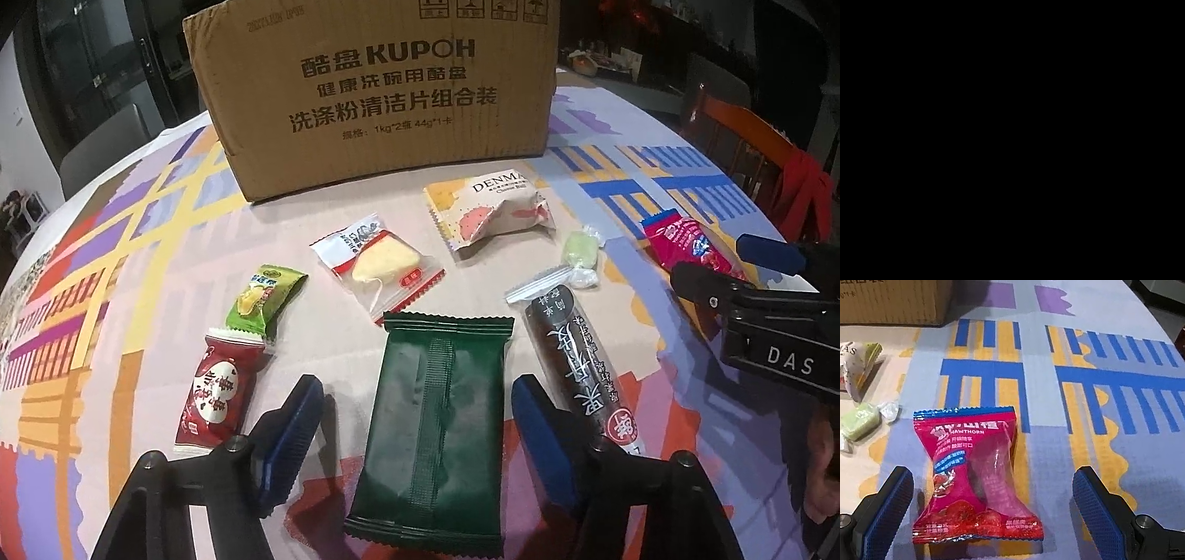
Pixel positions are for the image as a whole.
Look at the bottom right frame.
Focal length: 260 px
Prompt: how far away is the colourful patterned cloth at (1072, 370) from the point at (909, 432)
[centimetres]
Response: About 13.2 cm.

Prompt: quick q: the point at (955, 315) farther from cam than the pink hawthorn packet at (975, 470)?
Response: Yes.

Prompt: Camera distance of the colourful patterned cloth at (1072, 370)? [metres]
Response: About 0.200 m.

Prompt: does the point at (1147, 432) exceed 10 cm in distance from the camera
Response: Yes.

